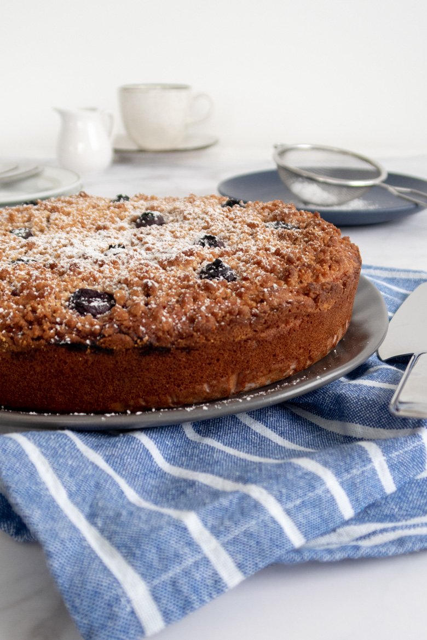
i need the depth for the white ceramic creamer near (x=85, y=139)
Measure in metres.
About 1.131 metres
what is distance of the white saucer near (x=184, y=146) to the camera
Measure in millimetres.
About 1231 millimetres
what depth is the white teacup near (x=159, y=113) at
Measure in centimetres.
About 118.5 centimetres
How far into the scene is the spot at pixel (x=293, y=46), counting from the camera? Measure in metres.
About 1.271 metres
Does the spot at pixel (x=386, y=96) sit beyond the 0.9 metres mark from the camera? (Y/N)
Y
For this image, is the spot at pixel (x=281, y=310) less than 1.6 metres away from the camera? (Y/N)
Y
